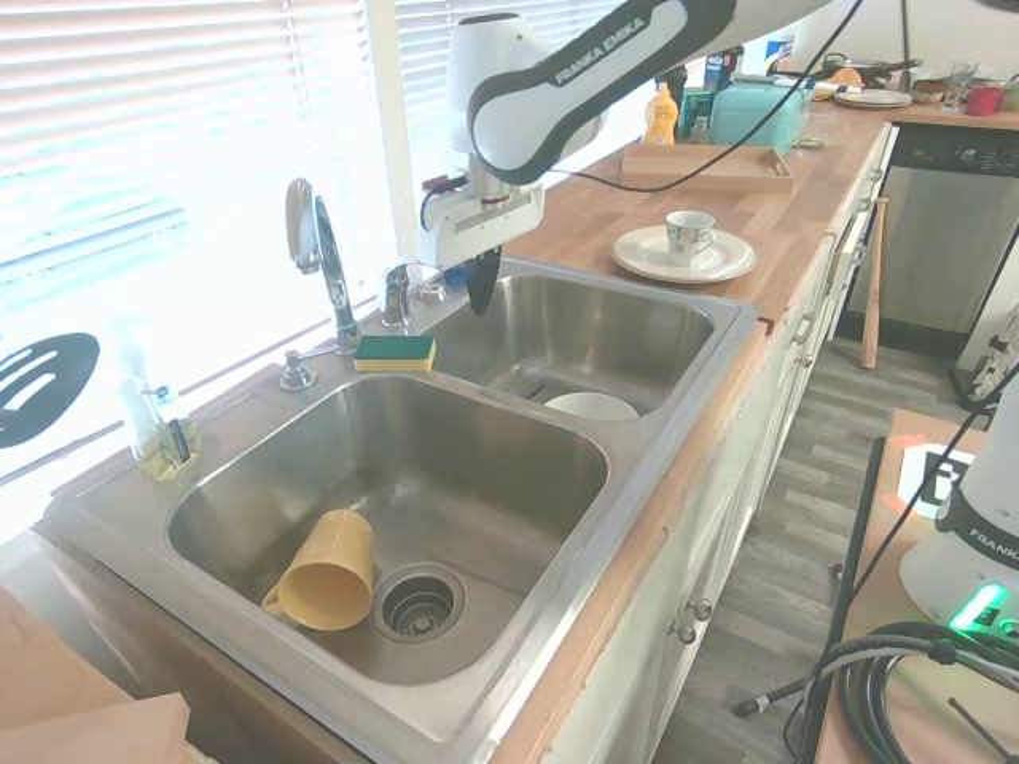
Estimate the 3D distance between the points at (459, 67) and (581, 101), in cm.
18.0
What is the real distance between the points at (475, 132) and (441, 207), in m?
0.13
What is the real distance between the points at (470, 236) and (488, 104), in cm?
19.8
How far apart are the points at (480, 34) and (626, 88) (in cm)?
19.3
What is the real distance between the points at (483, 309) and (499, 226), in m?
0.12
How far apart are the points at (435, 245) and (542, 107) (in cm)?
21.3
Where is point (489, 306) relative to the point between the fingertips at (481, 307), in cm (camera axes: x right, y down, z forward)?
1.1, -0.1, -0.6
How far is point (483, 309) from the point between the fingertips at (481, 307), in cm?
1.5
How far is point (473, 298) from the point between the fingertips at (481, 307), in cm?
2.2
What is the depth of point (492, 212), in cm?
76.3
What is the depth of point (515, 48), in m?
0.63
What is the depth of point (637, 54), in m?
0.51
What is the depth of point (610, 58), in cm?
51.4
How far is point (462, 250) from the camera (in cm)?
74.5
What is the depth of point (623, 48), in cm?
50.8
